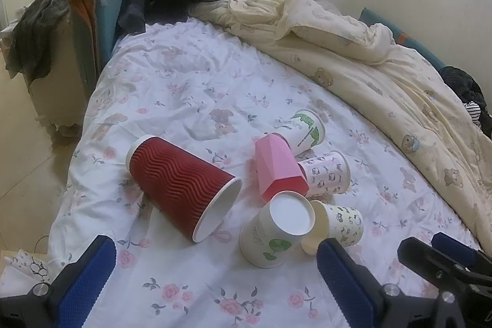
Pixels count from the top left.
Give your best guess for how wide the red cup at (195, 193) is. Report lengths in cm. Digits only.
7.1
Say the depth of the pink cartoon cup at (326, 172). Report lengths in cm. Digits only.
30.9
How long do you think the red cup at (195, 193) is? Report lengths in cm. Digits only.
14.0
Quick check: how far is the red cup at (195, 193) from the pink cartoon cup at (326, 172)? Report lengths in cm. Digits only.
19.3
